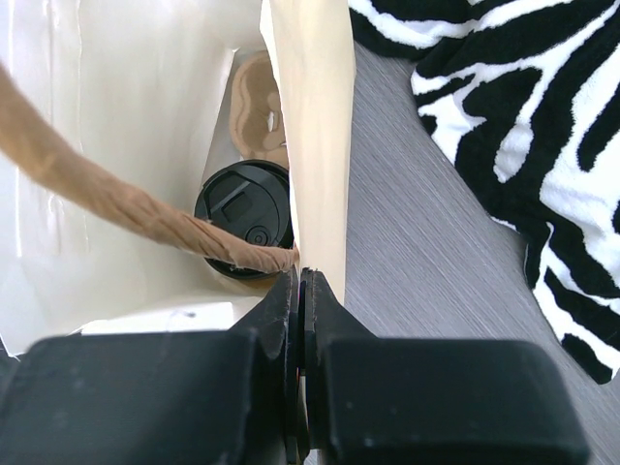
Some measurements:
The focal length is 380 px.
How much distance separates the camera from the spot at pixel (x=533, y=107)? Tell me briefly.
The spot at pixel (x=533, y=107) sits 0.322m from the camera.
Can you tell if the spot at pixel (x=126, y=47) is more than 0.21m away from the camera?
yes
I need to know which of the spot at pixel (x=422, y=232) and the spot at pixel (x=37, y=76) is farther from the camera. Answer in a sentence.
In terms of distance to the camera, between the spot at pixel (x=422, y=232) and the spot at pixel (x=37, y=76) the larger belongs to the spot at pixel (x=422, y=232).
